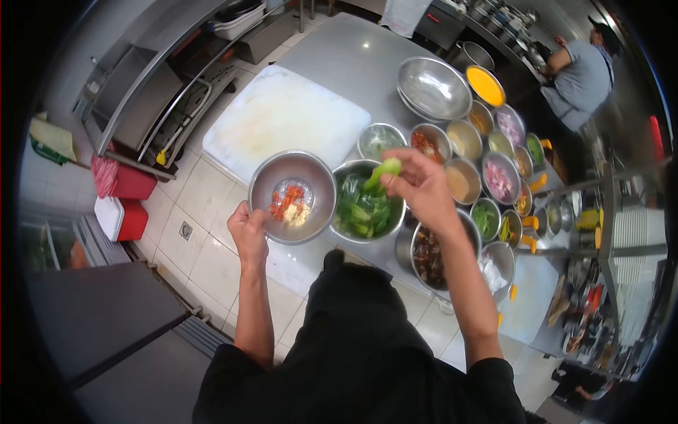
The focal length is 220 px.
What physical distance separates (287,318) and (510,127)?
1.781m

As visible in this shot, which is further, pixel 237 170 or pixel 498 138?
pixel 498 138

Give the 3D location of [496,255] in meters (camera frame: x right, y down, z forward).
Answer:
(0.459, 0.140, 0.564)

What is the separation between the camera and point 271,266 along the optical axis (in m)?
1.276

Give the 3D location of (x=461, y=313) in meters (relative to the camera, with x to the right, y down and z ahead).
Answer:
(0.178, 0.167, 0.290)

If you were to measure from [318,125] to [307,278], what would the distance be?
3.518 feet

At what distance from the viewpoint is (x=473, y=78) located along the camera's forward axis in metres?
0.518

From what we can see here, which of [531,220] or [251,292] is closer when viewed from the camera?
[251,292]

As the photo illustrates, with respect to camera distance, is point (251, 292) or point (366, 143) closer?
point (251, 292)

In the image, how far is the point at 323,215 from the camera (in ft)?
1.291

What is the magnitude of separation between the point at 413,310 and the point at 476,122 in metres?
1.224

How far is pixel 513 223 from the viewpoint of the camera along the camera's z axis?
548 mm

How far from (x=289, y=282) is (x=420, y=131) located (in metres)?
1.186

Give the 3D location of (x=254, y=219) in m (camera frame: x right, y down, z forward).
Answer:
(-0.147, 0.014, 0.307)

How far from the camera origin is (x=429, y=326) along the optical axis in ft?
4.443

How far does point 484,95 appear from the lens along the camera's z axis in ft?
1.715

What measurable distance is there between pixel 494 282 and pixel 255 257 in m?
0.603

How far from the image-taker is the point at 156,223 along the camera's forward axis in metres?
1.115

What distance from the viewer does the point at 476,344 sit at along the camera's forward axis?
0.844 feet

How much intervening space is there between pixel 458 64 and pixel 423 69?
3.042 feet

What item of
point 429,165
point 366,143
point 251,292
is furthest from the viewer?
point 366,143

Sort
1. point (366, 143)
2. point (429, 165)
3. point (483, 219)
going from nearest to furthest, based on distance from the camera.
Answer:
point (429, 165) < point (366, 143) < point (483, 219)

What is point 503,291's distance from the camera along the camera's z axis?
1.583 feet
